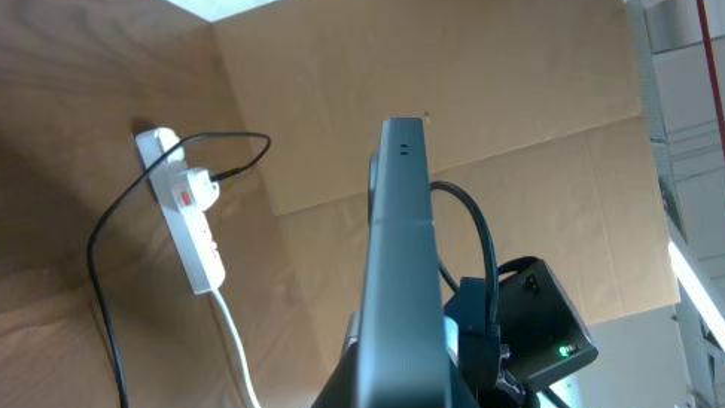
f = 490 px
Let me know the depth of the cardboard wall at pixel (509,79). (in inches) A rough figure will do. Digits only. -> 37
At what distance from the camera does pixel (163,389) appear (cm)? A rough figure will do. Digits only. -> 50
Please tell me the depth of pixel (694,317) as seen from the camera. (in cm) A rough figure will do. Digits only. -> 356
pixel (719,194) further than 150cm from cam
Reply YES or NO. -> YES
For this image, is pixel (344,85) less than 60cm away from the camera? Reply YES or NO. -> NO
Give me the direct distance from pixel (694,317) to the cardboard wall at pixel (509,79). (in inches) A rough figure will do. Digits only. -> 144
